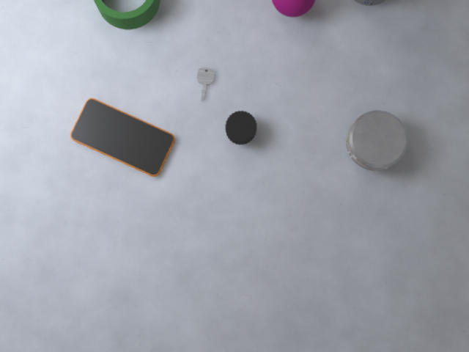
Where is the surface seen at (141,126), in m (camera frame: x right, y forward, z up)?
(-0.136, 1.062, 0.073)

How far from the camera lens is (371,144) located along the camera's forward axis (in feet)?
3.391

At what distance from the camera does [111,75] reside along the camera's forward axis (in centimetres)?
107.9

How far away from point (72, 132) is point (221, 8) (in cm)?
29.1

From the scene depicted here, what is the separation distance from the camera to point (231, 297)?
1.040 metres

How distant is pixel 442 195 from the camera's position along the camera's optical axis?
3.479ft

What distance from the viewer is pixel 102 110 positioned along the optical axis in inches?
41.89

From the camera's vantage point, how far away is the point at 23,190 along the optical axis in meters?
1.057

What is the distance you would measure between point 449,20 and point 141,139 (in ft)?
1.638

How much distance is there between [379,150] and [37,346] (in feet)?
1.851

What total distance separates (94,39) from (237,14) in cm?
21.9

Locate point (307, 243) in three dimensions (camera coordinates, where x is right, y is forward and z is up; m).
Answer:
(0.106, 1.050, -0.098)

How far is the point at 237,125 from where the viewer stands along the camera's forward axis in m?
1.042

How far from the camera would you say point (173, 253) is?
1.047 meters
